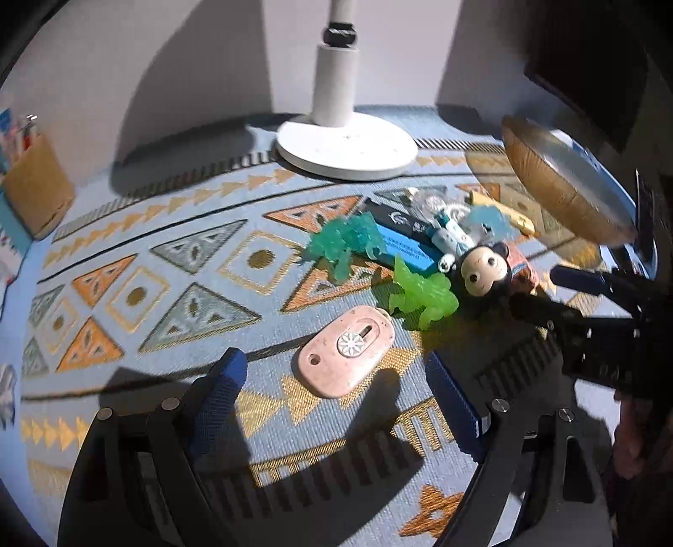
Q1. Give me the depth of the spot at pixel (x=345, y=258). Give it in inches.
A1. About 6.4 in from the camera.

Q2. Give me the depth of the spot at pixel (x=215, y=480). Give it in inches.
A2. About 3.7 in from the camera.

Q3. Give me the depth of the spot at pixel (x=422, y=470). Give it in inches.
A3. About 4.1 in from the camera.

